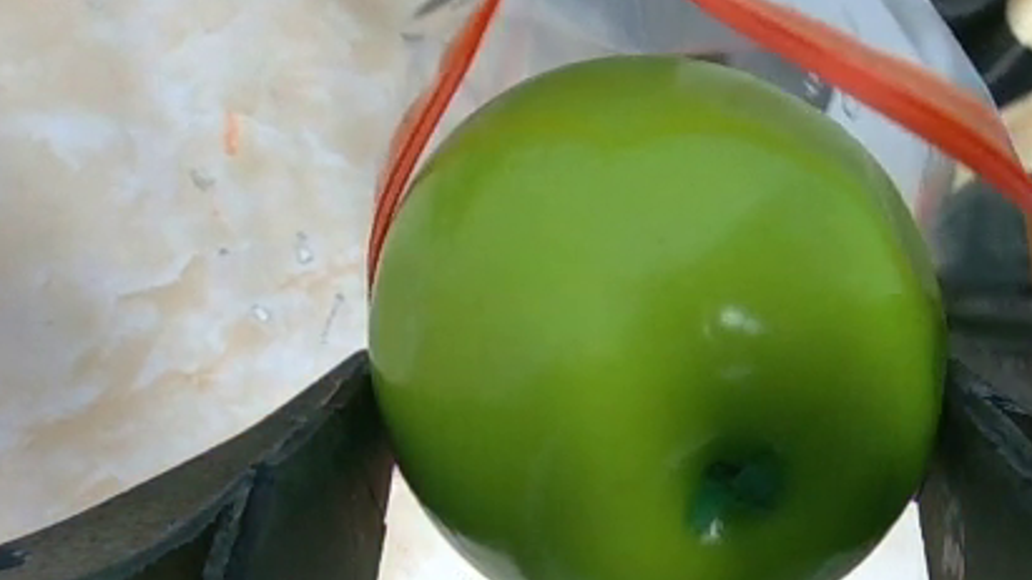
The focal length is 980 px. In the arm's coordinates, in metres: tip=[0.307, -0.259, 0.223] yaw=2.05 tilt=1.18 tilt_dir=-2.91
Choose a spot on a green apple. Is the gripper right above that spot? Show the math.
Green apple: pixel (659, 342)
Going straight down, the gripper lands at: (659, 381)
Gap right in the image ≈ -0.023 m
Gap up in the image ≈ -0.001 m
Image right, in the arm's axes = (cos(yaw), sin(yaw)) = (cos(2.05), sin(2.05)) = (-0.461, 0.887)
Image up, in the arm's axes = (-sin(yaw), cos(yaw)) = (-0.887, -0.461)
Move = gap right * image right + gap up * image up = -0.023 * (-0.461, 0.887) + (-0.001) * (-0.887, -0.461) = (0.011, -0.020) m
New position = tip + move = (0.307, -0.259) + (0.011, -0.020) = (0.318, -0.279) m
Length of the move = sqrt(0.011^2 + (-0.020)^2) = 0.023 m
Lined up (within 0.02 m)? 0.023 >= 0.02, so no
